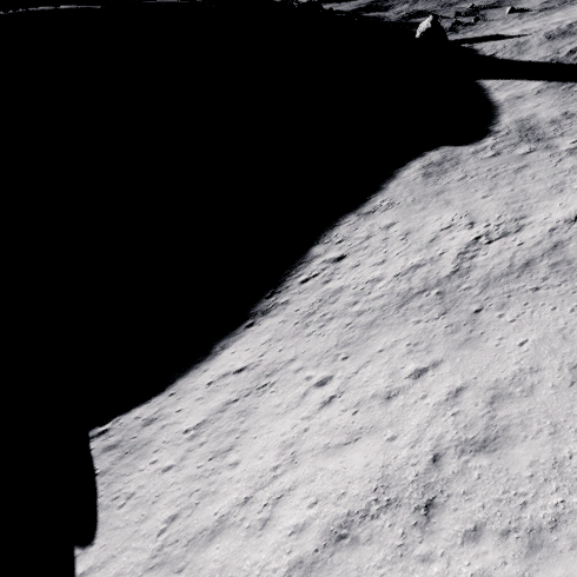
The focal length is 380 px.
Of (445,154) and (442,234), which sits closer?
(442,234)

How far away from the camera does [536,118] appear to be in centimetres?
2966

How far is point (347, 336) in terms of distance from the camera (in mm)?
15153

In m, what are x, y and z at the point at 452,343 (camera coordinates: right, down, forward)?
(5.79, 1.94, 12.62)

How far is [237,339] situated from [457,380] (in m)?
10.1

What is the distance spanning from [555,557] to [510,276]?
1038 cm

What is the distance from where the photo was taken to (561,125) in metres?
27.1

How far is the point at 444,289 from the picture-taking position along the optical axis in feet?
50.3

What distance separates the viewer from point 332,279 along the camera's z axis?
19.1 m

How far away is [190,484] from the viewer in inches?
461

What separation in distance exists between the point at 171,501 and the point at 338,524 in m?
5.50

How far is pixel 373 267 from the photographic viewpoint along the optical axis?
737 inches

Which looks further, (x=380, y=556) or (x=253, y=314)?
(x=253, y=314)

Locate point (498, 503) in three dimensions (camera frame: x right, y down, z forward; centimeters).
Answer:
(481, 492, 781)

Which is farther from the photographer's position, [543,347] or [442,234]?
[442,234]

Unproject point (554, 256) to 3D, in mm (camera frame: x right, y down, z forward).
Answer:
(10776, -1291, 14496)

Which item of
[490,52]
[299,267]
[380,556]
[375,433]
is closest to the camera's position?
[380,556]

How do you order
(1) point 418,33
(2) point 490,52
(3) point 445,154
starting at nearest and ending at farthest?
(3) point 445,154 → (2) point 490,52 → (1) point 418,33

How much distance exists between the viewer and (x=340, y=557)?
8.21 m

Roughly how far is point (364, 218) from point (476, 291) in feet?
33.7

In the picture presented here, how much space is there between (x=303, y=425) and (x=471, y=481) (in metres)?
5.39

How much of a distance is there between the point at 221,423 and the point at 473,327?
971 cm

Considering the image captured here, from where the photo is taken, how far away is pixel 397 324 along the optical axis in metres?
14.6
